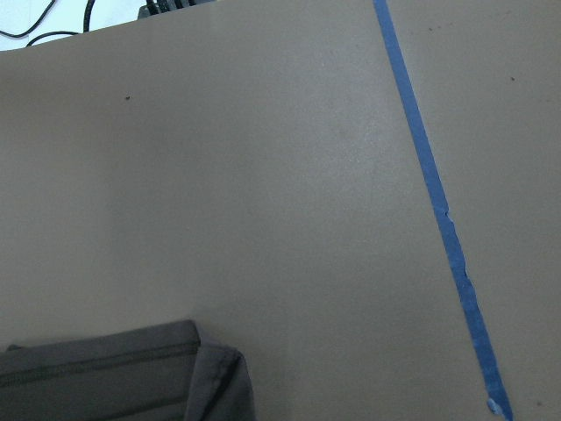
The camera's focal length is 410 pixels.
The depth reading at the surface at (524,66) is 298 millimeters.
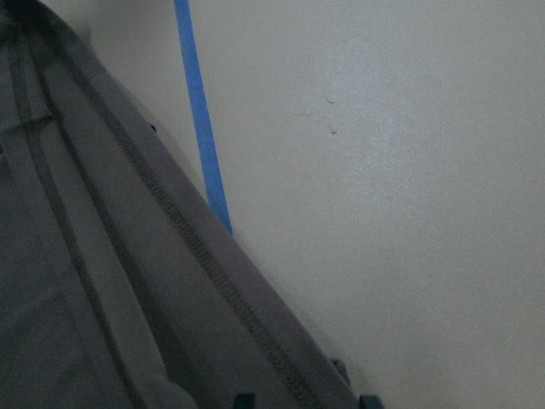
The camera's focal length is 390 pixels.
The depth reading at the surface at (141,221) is 219 millimeters.
